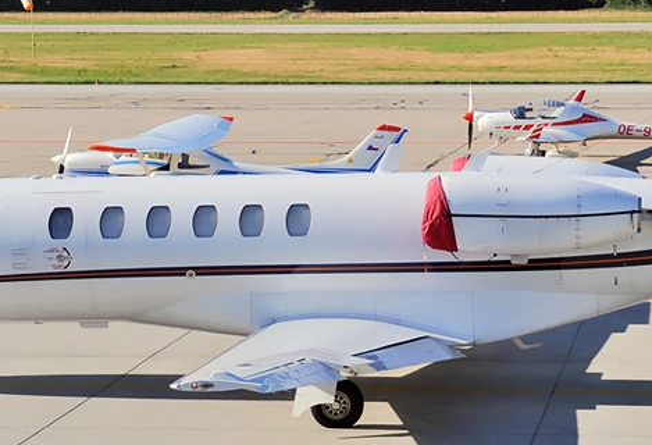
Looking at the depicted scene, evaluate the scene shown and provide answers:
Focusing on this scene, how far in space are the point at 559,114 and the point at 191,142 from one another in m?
13.8

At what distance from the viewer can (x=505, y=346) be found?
1725 cm

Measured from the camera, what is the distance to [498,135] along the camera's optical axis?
3840cm

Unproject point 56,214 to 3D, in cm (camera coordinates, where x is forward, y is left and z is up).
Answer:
(1576, 322, 9)

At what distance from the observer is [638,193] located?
47.7ft

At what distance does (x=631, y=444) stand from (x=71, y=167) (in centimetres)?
1738

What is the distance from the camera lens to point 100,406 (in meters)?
15.1

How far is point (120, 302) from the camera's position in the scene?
15584 mm

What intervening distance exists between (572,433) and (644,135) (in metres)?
23.8

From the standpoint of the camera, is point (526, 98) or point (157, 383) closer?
point (157, 383)

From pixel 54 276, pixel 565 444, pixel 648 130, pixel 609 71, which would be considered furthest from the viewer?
pixel 609 71

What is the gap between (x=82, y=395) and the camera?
1555 cm

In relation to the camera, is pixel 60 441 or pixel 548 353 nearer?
pixel 60 441

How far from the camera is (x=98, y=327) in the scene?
17.0m

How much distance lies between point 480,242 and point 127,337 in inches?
243

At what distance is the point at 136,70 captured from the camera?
3006 inches

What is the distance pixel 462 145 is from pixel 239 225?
24.5 metres

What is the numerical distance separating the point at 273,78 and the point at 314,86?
6125 millimetres

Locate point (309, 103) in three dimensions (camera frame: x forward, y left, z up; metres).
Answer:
(53.26, 0.67, 4.89)

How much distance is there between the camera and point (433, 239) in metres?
14.5

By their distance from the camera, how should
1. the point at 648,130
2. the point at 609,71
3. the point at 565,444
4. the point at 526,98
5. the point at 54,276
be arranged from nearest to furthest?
the point at 565,444
the point at 54,276
the point at 648,130
the point at 526,98
the point at 609,71

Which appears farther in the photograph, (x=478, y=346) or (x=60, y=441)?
(x=478, y=346)

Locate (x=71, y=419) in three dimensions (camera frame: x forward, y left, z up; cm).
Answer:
(1462, 283, -220)
